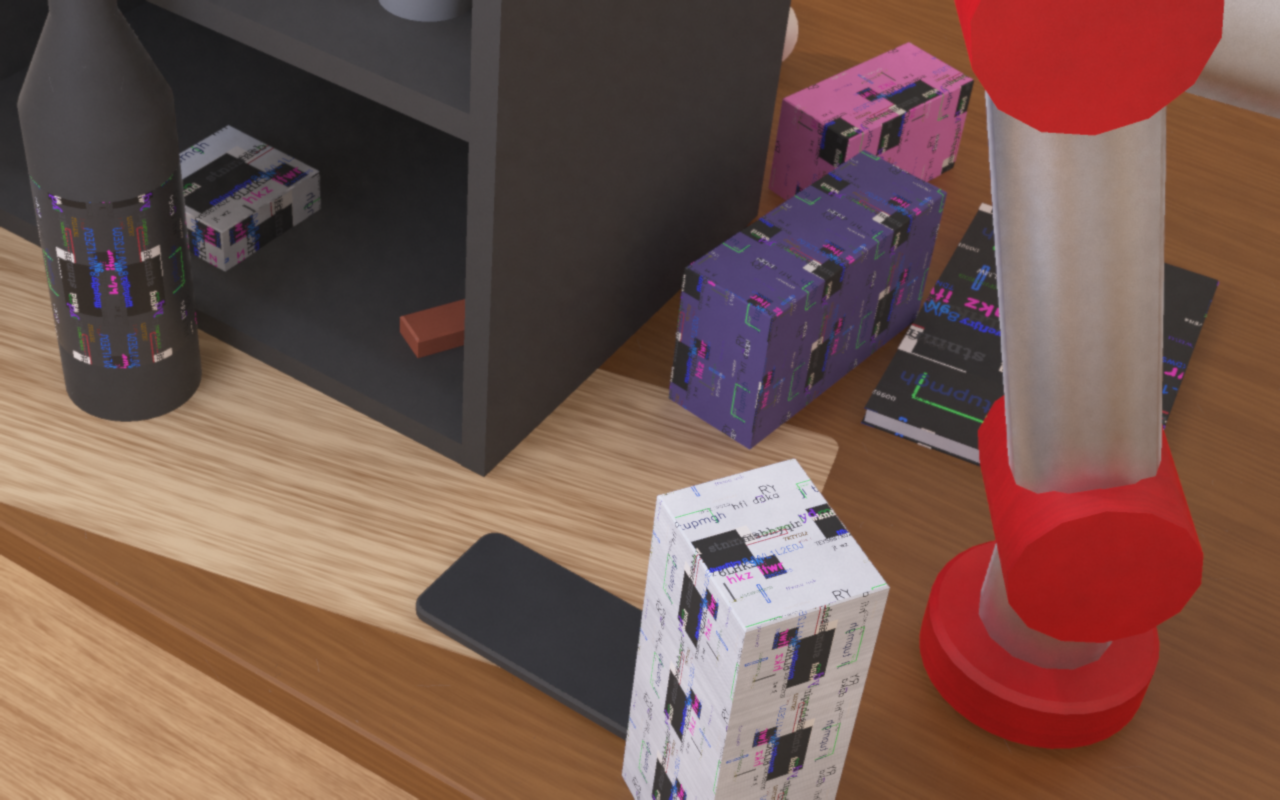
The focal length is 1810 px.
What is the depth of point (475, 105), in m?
0.845
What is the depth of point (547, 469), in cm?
100.7
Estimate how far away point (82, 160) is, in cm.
89.1
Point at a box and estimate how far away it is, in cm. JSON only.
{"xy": [803, 296], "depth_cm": 98.5}
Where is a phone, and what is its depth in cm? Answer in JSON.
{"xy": [540, 626], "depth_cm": 91.1}
